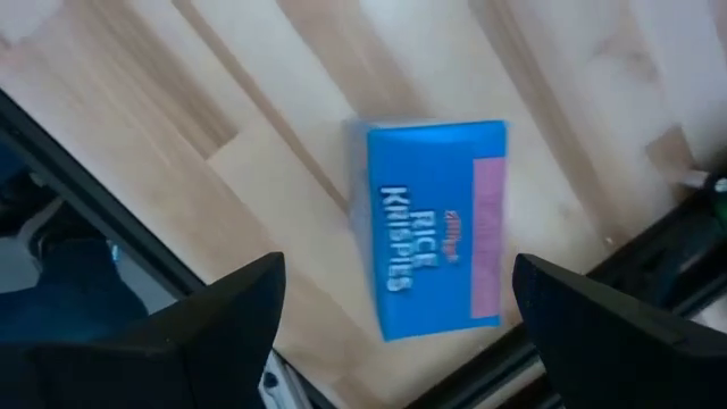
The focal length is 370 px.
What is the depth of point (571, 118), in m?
0.24
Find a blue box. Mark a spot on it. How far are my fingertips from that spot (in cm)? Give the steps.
Where the fingertips would meet: pixel (403, 270), depth ≈ 10.9 cm
Blue box: pixel (427, 168), depth ≈ 10.7 cm
Forward = object depth - fingertip depth = 10.7 - 10.9 = -0.2 cm
Right of the fingertips ≈ 0.7 cm
Down from the fingertips ≈ -3.0 cm
Distance = sqrt(forward^2 + right^2 + down^2) = sqrt((-0.2)^2 + 0.7^2 + (-3.0)^2) = 3.1 cm
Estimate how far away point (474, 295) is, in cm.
11.7
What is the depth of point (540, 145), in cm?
24.1
